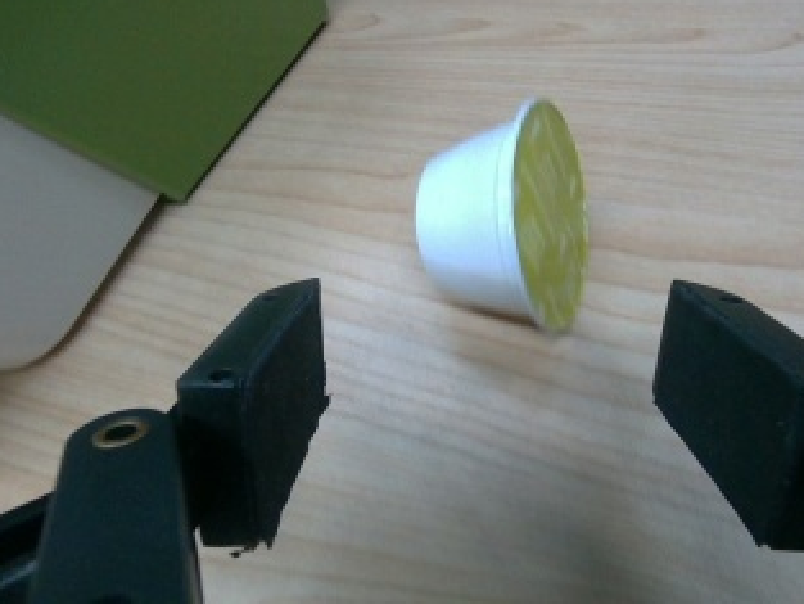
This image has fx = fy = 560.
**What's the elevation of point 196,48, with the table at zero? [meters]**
0.035 m

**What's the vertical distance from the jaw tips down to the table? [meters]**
0.029 m

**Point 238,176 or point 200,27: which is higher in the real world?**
point 200,27

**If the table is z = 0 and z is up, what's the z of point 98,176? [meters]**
0.028 m

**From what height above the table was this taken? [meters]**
0.124 m

